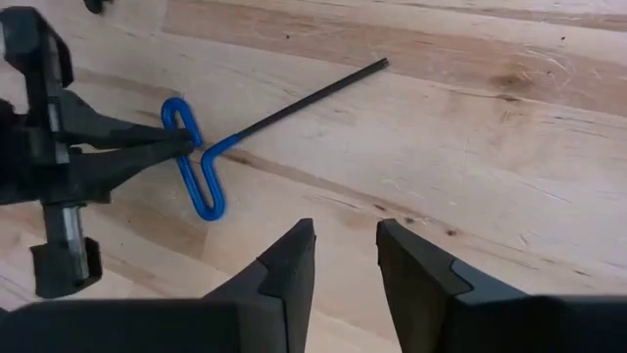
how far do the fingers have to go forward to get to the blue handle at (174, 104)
17 cm

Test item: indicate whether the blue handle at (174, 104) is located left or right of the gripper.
left

